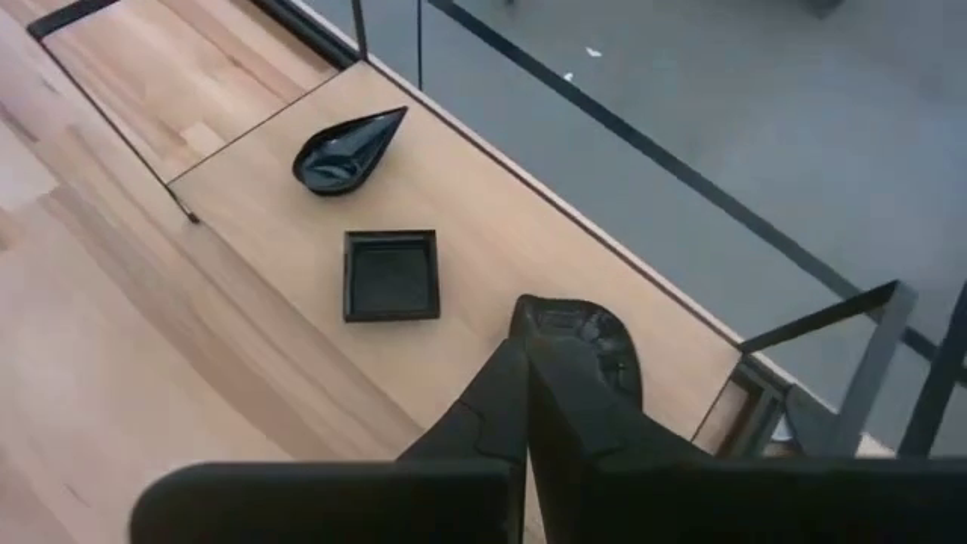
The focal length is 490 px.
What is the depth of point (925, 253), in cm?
158.2
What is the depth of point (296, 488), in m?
0.035
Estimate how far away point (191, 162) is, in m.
0.426
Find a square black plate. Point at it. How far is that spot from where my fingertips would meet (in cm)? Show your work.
Where the fingertips would meet: at (528, 359), depth ~ 10.9 cm
Square black plate: at (390, 281), depth ~ 33.4 cm
Ahead = object depth - fingertip depth = 33.4 - 10.9 = 22.5 cm
Right of the fingertips ~ -7.2 cm
Down from the fingertips ~ -1.5 cm
Distance = sqrt(ahead**2 + right**2 + down**2) = sqrt(22.5**2 + (-7.2)**2 + (-1.5)**2) = 23.7 cm
